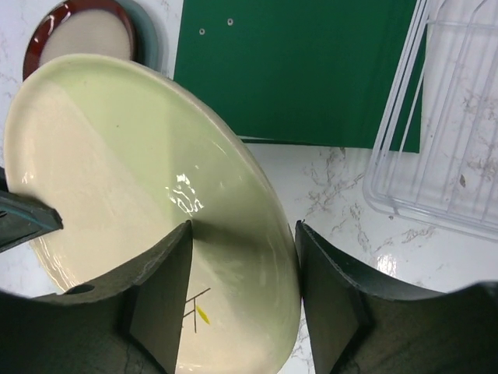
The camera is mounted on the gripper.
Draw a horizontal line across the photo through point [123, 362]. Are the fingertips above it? yes
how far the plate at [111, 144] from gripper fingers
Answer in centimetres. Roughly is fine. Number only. 9
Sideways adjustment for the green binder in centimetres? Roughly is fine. right: 6
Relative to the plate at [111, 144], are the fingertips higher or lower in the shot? lower
